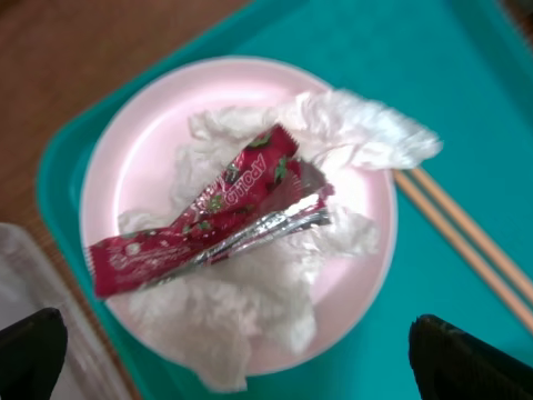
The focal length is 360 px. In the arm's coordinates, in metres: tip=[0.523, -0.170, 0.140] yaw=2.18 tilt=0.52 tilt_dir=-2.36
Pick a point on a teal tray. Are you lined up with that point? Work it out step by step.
Teal tray: at (432, 56)
Where the gripper would land: (257, 271)
Gap right in the picture ≈ 0.110 m
Gap up in the picture ≈ 0.134 m
Picture right, in the arm's axes = (cos(yaw), sin(yaw)) = (cos(2.18), sin(2.18)) = (-0.572, 0.820)
Picture up, in the arm's axes = (-sin(yaw), cos(yaw)) = (-0.820, -0.572)
Move = gap right × picture right + gap up × picture up = 0.110 × (-0.572, 0.820) + 0.134 × (-0.820, -0.572) = (-0.173, 0.014) m
Target = tip + move = (0.523, -0.170) + (-0.173, 0.014) = (0.350, -0.156) m
Distance to move = √((-0.173)² + 0.014²) = 0.174 m
Lined up (within 0.02 m)? 0.174 ≥ 0.02, so no
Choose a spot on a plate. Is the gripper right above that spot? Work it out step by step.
Plate: at (230, 81)
Where the gripper would land: (257, 271)
Gap right in the picture ≈ -0.019 m
Gap up in the picture ≈ 0.117 m
Picture right, in the arm's axes = (cos(yaw), sin(yaw)) = (cos(2.18), sin(2.18)) = (-0.572, 0.820)
Picture up, in the arm's axes = (-sin(yaw), cos(yaw)) = (-0.820, -0.572)
Move = gap right × picture right + gap up × picture up = -0.019 × (-0.572, 0.820) + 0.117 × (-0.820, -0.572) = (-0.085, -0.083) m
Target = tip + move = (0.523, -0.170) + (-0.085, -0.083) = (0.438, -0.253) m
Distance to move = √((-0.085)² + (-0.083)²) = 0.119 m
Lined up (within 0.02 m)? 0.119 ≥ 0.02, so no
